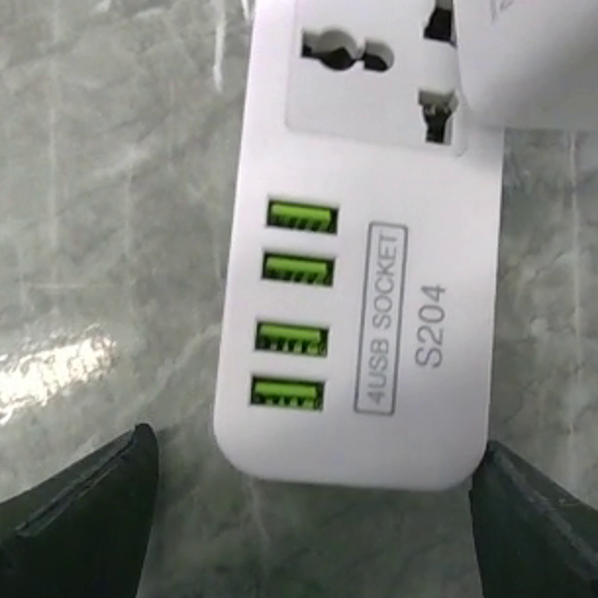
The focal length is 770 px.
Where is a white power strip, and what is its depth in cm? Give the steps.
Position in the image: (355, 355)
Endpoints: (238, 176), (498, 192)
Span in the image = √((498 − 238)² + (192 − 176)²) = 260 px
Actual span ≈ 4.7 cm
Distance from the camera = focal length × actual span / span in the image = 770 × 4.7 / 260 = 13.9 cm
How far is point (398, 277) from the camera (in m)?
0.14
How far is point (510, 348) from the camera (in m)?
0.17
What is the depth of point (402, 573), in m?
0.16
